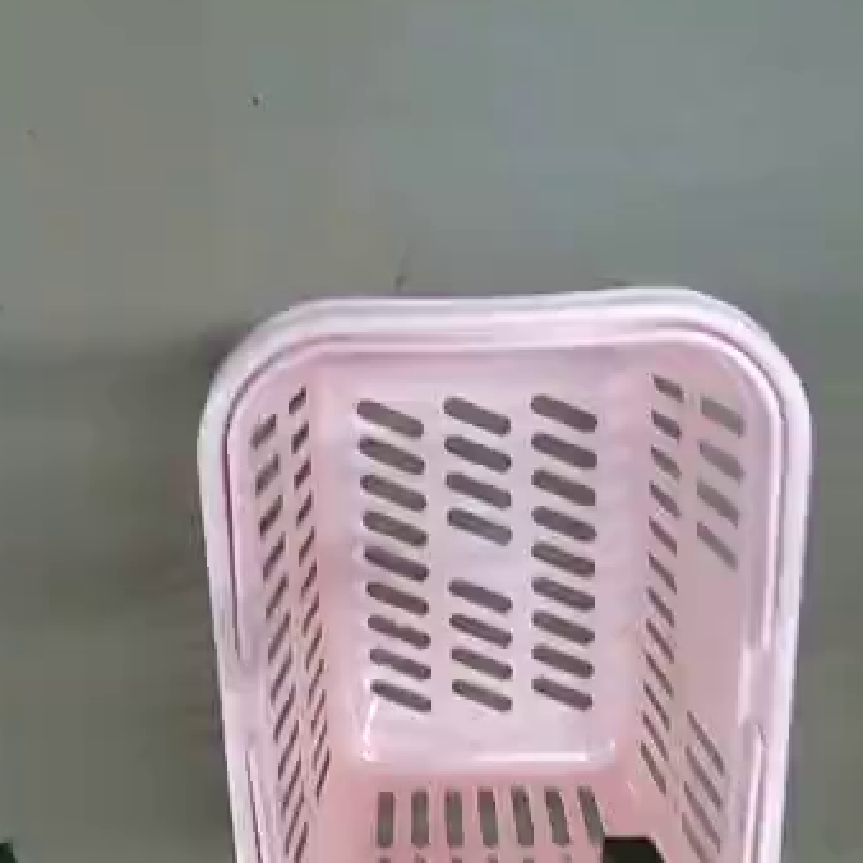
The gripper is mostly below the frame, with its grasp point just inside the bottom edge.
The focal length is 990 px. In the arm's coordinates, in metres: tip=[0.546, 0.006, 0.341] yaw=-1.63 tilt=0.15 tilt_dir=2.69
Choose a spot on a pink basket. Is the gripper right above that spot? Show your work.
Pink basket: pixel (509, 522)
Spot straight below the gripper: (396, 442)
Error right in the picture ≈ 0.054 m
Error up in the picture ≈ -0.040 m
Picture right, in the arm's axes = (cos(yaw), sin(yaw)) = (cos(-1.63), sin(-1.63)) = (-0.059, -0.998)
Picture up, in the arm's axes = (-sin(yaw), cos(yaw)) = (0.998, -0.059)
Move = error right · picture right + error up · picture up = 0.054 · (-0.059, -0.998) + (-0.040) · (0.998, -0.059) = (-0.043, -0.052) m
Target = tip + move = (0.546, 0.006) + (-0.043, -0.052) = (0.503, -0.046) m
Distance to move = √((-0.043)² + (-0.052)²) = 0.067 m
Lined up (within 0.02 m)? 0.067 ≥ 0.02, so no
